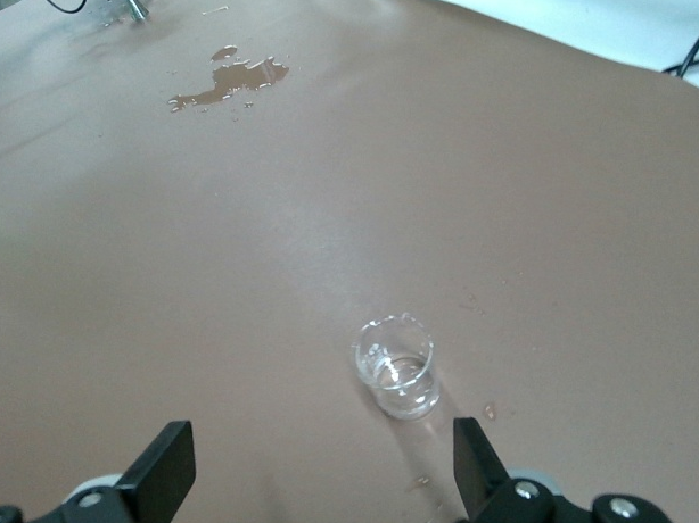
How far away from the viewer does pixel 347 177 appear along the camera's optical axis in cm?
45.0

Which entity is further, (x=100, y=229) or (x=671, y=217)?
(x=100, y=229)

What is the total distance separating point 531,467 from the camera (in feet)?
0.818

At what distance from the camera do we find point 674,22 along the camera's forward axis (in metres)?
0.477

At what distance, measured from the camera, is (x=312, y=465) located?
0.284m

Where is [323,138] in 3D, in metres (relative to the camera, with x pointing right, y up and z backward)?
(-0.029, 0.141, -0.504)

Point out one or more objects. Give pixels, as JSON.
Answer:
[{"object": "small clear glass", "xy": [395, 371]}]

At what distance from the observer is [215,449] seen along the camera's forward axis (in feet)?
1.012

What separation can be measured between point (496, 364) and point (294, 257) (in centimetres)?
19.9

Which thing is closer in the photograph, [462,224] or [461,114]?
[462,224]

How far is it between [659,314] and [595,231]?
0.078 metres

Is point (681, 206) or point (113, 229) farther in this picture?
point (113, 229)

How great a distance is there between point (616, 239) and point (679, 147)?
11.3 cm

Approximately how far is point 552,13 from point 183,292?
0.560 m

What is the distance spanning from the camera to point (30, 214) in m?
0.580

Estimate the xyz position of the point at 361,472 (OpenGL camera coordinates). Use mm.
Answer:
(7, -132, -273)

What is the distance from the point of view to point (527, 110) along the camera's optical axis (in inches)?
17.23

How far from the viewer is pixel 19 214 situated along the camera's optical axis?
0.588 meters
